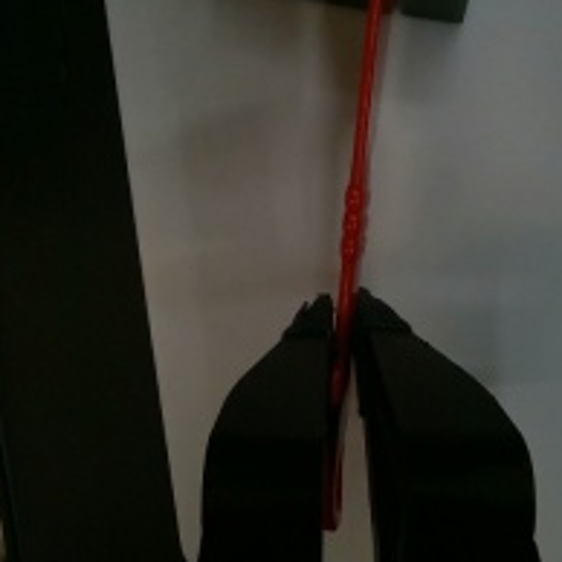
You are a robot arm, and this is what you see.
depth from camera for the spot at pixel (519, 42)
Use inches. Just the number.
6
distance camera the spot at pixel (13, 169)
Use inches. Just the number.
8
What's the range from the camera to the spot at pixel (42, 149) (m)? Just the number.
0.20
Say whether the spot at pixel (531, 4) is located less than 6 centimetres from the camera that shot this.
No.
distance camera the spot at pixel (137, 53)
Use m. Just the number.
0.18
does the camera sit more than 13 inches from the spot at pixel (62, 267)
No.
